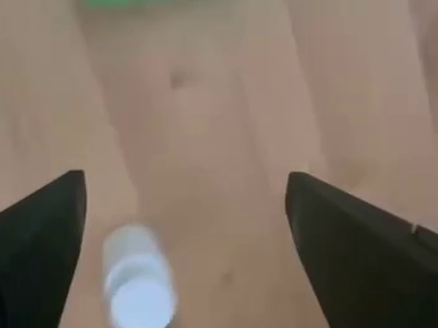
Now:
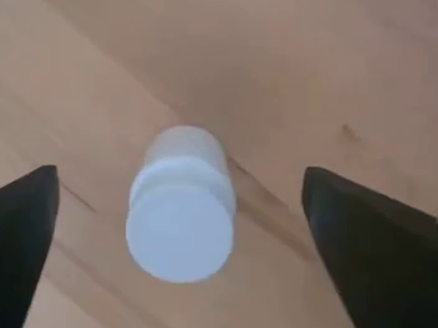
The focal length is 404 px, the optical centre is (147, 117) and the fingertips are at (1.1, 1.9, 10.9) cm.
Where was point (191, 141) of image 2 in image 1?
[147, 241]
